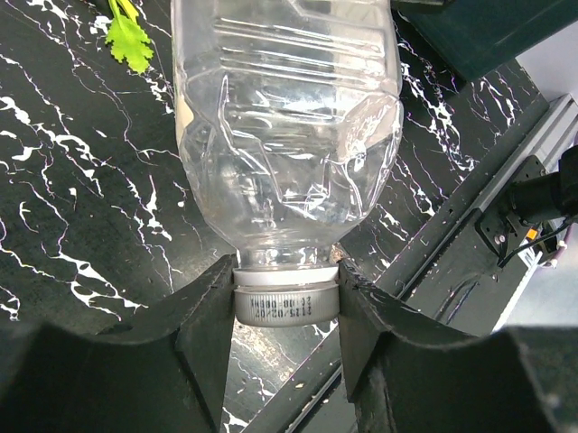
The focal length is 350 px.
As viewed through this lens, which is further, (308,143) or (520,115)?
(520,115)

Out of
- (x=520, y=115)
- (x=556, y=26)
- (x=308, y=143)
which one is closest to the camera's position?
(x=308, y=143)

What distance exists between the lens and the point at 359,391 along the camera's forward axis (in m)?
0.095

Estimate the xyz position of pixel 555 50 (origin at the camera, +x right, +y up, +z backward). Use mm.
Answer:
(472, 302, -619)

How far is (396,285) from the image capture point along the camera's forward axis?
0.415 metres

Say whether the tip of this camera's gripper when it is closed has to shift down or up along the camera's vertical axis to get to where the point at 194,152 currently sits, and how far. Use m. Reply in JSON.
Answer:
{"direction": "up", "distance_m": 0.041}

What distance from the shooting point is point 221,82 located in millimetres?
110

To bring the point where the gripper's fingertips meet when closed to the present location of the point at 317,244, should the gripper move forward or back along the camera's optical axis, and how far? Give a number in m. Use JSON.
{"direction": "back", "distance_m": 0.028}

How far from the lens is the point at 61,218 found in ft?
0.960

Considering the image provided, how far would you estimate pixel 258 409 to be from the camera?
0.322 meters

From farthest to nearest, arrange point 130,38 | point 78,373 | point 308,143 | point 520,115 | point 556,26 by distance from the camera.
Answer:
point 520,115, point 556,26, point 130,38, point 308,143, point 78,373

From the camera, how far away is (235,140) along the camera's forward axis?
0.367ft

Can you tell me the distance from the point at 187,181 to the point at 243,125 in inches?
9.63

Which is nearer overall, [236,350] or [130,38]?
[236,350]

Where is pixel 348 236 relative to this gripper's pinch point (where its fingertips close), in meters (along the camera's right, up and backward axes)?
(0.067, 0.000, -0.251)

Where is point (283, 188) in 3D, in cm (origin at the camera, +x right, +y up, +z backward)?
(-0.2, 1.0, -11.3)

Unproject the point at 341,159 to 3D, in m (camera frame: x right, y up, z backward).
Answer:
(0.017, 0.020, -0.116)

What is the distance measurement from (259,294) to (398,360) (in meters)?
0.063

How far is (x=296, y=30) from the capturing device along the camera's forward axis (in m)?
0.111

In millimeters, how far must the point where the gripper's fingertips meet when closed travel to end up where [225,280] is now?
36

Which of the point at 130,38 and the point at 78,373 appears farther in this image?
the point at 130,38

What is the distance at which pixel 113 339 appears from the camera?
2.41 inches

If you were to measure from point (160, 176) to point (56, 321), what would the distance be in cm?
14.8

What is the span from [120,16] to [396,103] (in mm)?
341

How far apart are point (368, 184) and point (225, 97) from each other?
0.180 ft

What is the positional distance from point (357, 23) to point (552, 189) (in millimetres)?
467

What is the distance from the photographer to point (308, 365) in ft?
1.157
